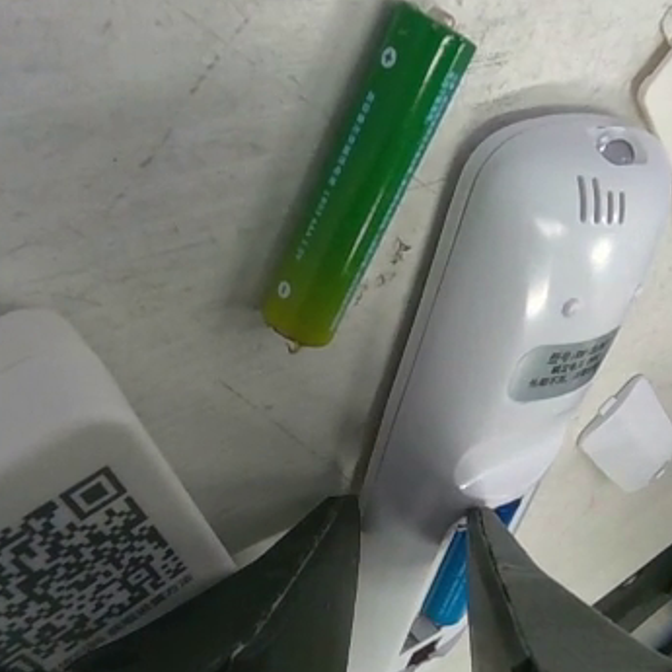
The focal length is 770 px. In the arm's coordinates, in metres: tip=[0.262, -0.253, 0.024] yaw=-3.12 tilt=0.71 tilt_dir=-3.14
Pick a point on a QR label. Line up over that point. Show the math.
QR label: pixel (69, 577)
Going straight down, the gripper lands at: (408, 519)
Gap right in the picture ~ -0.053 m
Gap up in the picture ~ 0.052 m (measured in the arm's xy plane; from this camera angle, the point appears below the landing spot)
Picture right, in the arm's axes = (cos(yaw), sin(yaw)) = (cos(-3.12), sin(-3.12)) = (-1.000, -0.022)
Picture up, in the arm's axes = (-sin(yaw), cos(yaw)) = (0.022, -1.000)
Move = gap right * picture right + gap up * picture up = -0.053 * (-1.000, -0.022) + 0.052 * (0.022, -1.000) = (0.054, -0.051) m
Target = tip + move = (0.262, -0.253) + (0.054, -0.051) = (0.316, -0.304) m
Length of the move = sqrt(0.054**2 + (-0.051)**2) = 0.074 m
Lined up before moving (within 0.02 m)? 0.074 >= 0.02, so no
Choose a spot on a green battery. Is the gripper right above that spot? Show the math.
Green battery: pixel (419, 61)
Going straight down, the gripper lands at: (408, 519)
Gap right in the picture ~ 0.007 m
Gap up in the picture ~ 0.086 m
Picture right, in the arm's axes = (cos(yaw), sin(yaw)) = (cos(-3.12), sin(-3.12)) = (-1.000, -0.022)
Picture up, in the arm's axes = (-sin(yaw), cos(yaw)) = (0.022, -1.000)
Move = gap right * picture right + gap up * picture up = 0.007 * (-1.000, -0.022) + 0.086 * (0.022, -1.000) = (-0.005, -0.086) m
Target = tip + move = (0.262, -0.253) + (-0.005, -0.086) = (0.257, -0.339) m
Length of the move = sqrt((-0.005)**2 + (-0.086)**2) = 0.086 m
Lined up (within 0.02 m)? 0.086 >= 0.02, so no
